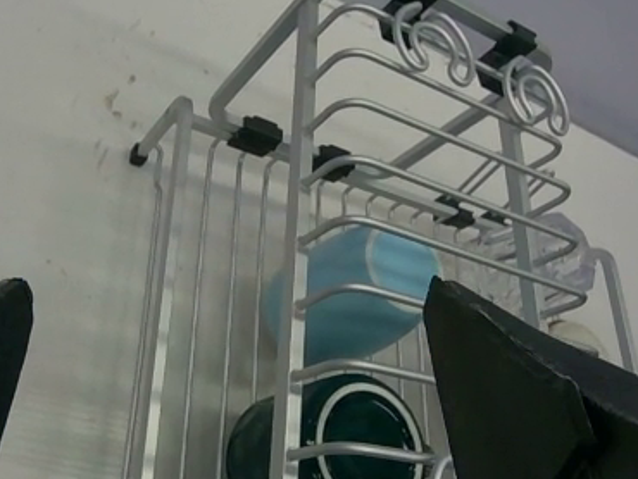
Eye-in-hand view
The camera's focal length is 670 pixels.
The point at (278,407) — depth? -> Approximately 25.8 centimetres
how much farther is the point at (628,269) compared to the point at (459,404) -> Approximately 67.8 centimetres
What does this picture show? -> It shows a metal wire dish rack holding a light blue and a dark green piece of dishware, seen from below with gripper fingers at the edges.
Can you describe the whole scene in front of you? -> I'm looking up at a silver metal dish rack with black clips and curled hooks, set against a pale, slightly marked wall. A light blue cup or bowl and a dark green one rest in the rack, and something clear sits farther to the right. Dark gripper fingers show at the left and right edges of my view.
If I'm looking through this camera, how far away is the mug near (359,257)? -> Approximately 38.9 centimetres
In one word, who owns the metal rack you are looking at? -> Unknown
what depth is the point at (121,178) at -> Approximately 48.2 centimetres
